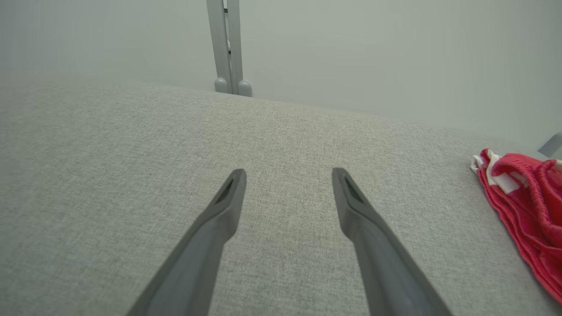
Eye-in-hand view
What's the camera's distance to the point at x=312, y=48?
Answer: The camera is 21.1 inches from the point at x=312, y=48.
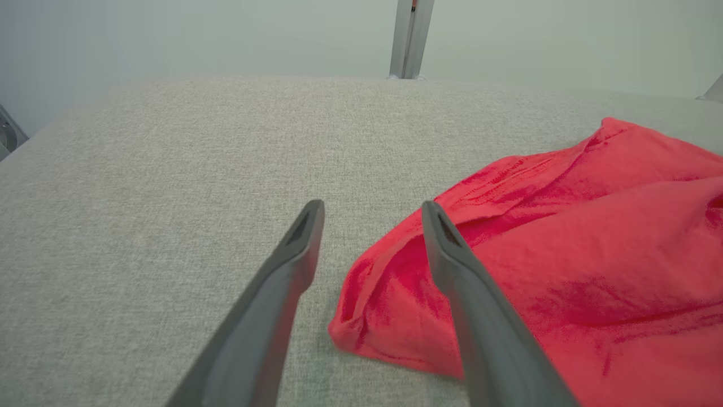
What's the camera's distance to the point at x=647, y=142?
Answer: The camera is 7.7 inches from the point at x=647, y=142.
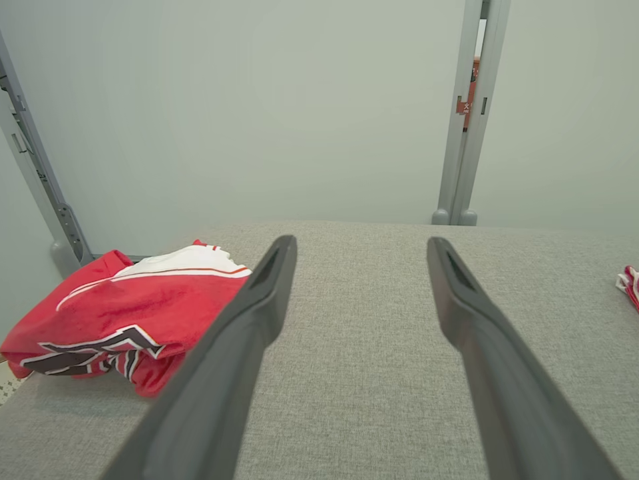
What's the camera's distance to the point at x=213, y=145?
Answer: The camera is 29.8 inches from the point at x=213, y=145.
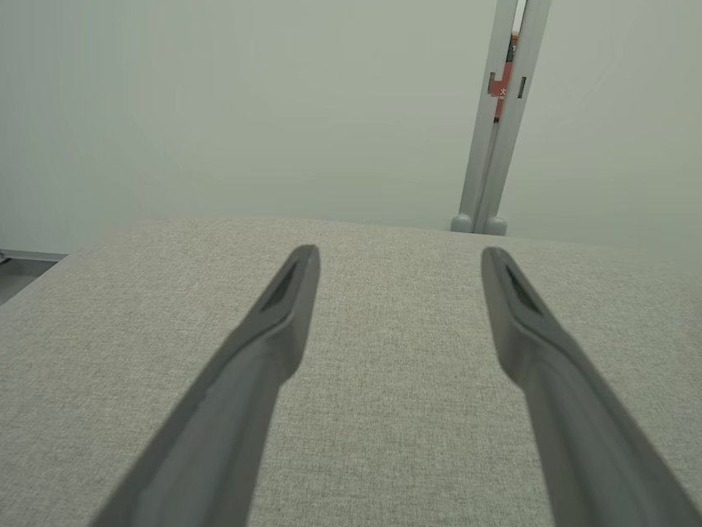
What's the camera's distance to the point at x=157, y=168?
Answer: The camera is 29.9 inches from the point at x=157, y=168.
